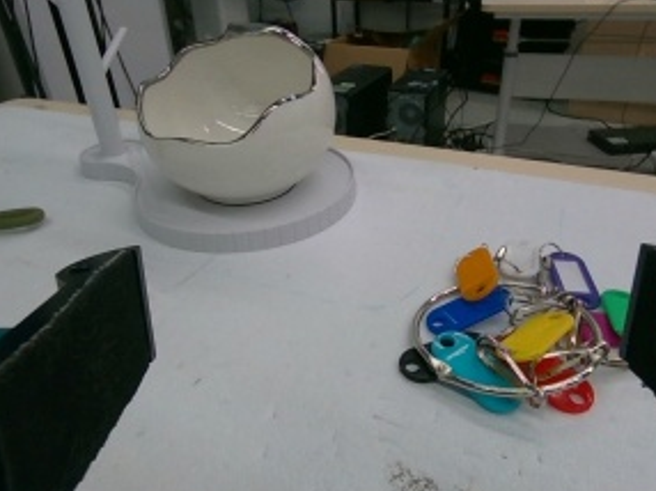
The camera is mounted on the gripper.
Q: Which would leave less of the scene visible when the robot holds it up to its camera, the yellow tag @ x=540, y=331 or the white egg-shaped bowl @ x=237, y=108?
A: The white egg-shaped bowl.
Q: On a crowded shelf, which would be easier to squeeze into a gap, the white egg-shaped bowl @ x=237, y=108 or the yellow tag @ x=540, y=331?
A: The yellow tag.
